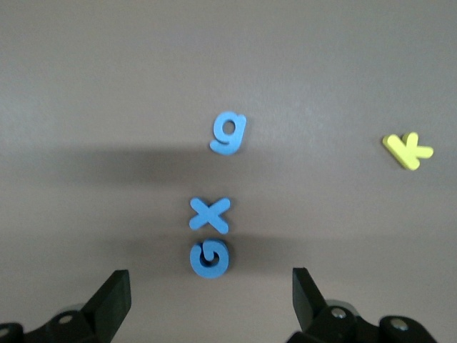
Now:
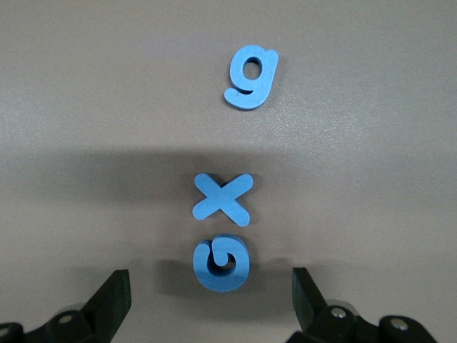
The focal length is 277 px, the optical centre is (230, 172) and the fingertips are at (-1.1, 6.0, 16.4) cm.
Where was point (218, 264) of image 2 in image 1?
[206, 259]
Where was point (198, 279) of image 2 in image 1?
[193, 269]
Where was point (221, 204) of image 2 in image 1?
[209, 218]
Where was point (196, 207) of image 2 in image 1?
[191, 221]
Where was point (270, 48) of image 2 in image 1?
[241, 113]
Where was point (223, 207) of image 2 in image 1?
[210, 221]
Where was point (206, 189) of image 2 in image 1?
[198, 209]
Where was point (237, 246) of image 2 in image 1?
[220, 247]
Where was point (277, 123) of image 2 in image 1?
[246, 164]
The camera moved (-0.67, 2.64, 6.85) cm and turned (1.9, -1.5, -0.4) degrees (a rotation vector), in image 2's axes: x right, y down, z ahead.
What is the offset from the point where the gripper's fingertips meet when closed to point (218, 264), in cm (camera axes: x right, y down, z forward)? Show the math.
Same point in image 1: (206, 259)
Lens distortion: small
With the camera's turn undone = (206, 259) rotated by (-1.9, 1.5, 0.4) degrees = (212, 269)
Disparity in x = 212 - 218 = -6 px, too small to triangulate
Depth ~ 15.3 cm
Right of the camera = (x - centre x) * depth / focal length = (218 - 230) * 15.3 / 277 = -0.7 cm
Down from the camera = (y - centre y) * depth / focal length = (264 - 172) * 15.3 / 277 = 5.1 cm
Offset = (right, down, depth) - fingertips = (-0.7, 5.1, 15.3) - (-1.1, 6.0, 16.4) = (0.4, -0.9, -1.1) cm
Is that point where the fingertips would close? yes
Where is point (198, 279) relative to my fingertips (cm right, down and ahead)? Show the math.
Same point in image 1: (193, 269)
Lens distortion: small
With the camera's turn undone = (193, 269) rotated by (-1.9, 1.5, 0.4) degrees = (199, 279)
Disparity in x = 199 - 198 = 1 px, too small to triangulate
Depth ~ 16.0 cm
Right of the camera = (x - centre x) * depth / focal length = (198 - 230) * 16.0 / 277 = -1.8 cm
Down from the camera = (y - centre y) * depth / focal length = (279 - 172) * 16.0 / 277 = 6.2 cm
Offset = (right, down, depth) - fingertips = (-1.8, 6.2, 16.0) - (-1.1, 6.0, 16.4) = (-0.7, 0.2, -0.4) cm
Is that point where the fingertips would close? yes
